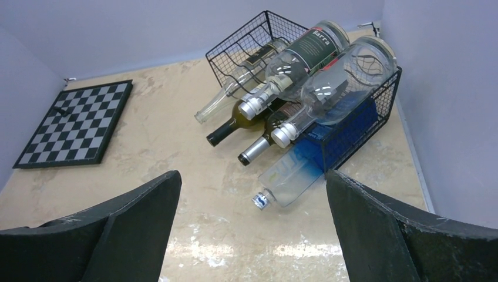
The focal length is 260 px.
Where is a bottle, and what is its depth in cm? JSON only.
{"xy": [246, 76], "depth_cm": 63.2}
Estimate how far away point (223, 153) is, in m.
0.623
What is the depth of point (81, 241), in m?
0.064
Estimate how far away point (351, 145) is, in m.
0.500
